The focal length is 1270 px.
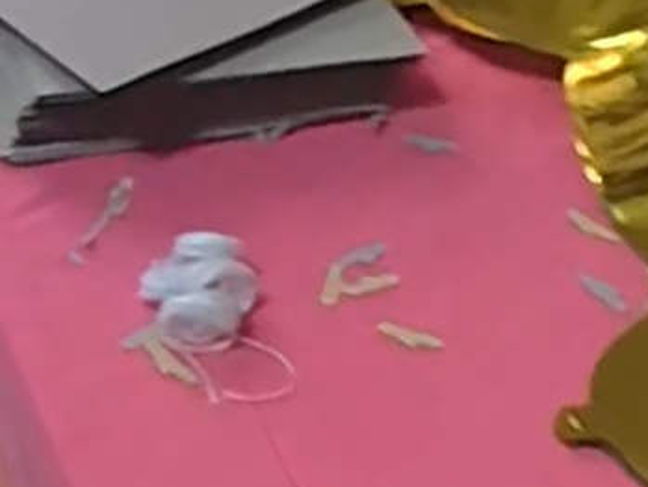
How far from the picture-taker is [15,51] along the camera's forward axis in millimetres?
582

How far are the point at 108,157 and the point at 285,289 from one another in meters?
0.11

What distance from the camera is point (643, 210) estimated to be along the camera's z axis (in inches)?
23.42

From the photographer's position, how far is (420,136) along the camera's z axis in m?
0.64

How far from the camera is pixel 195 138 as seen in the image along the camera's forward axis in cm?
60.7

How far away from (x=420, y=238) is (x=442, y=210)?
2.4 centimetres

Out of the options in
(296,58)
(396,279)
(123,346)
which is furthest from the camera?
(296,58)

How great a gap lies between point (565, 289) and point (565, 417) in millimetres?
83

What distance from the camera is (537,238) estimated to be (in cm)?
59.3

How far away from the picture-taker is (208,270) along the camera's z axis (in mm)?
516

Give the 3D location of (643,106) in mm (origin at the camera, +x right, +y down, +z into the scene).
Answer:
(156, -67, 634)

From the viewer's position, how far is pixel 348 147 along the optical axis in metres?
0.62

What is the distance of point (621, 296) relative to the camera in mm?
567

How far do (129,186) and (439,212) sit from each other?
0.14 metres

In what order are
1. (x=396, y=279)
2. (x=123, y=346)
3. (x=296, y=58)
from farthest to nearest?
1. (x=296, y=58)
2. (x=396, y=279)
3. (x=123, y=346)

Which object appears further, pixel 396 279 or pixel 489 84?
pixel 489 84

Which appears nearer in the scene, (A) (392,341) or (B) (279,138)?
(A) (392,341)

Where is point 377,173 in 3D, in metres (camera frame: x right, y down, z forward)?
(0.026, -0.033, 0.612)

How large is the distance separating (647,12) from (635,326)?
0.20 m

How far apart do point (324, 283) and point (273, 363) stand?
0.05 meters

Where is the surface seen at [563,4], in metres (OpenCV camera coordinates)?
(0.124, -0.124, 0.671)

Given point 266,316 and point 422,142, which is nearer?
point 266,316

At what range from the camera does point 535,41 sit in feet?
2.18
